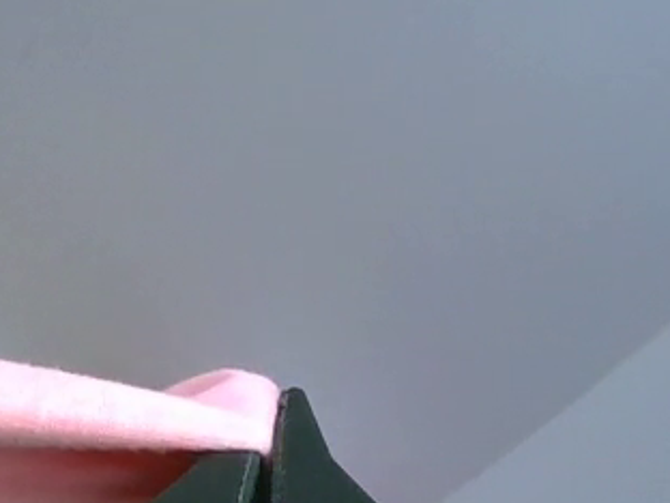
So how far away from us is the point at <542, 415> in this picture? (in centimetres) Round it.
76cm
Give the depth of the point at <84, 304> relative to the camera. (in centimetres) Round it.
76cm
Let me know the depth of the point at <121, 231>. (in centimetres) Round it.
72cm
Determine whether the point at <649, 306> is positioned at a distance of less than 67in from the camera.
Yes
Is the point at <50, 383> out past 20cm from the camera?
No
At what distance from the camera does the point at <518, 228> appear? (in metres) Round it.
0.67m
